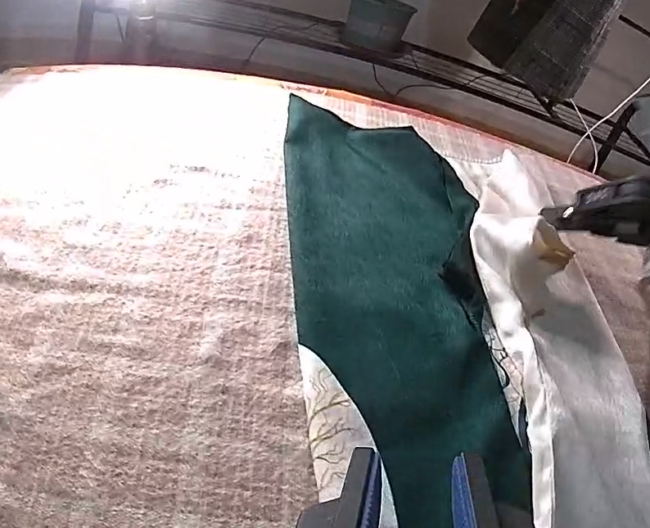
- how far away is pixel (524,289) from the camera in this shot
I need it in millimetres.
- I'd say 332 mm.
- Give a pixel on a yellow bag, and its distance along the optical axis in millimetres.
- I don't see a yellow bag.
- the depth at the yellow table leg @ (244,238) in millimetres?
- The camera can't see the yellow table leg from here.
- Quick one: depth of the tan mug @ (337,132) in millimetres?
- I can't answer that: there isn't a tan mug in the photo.
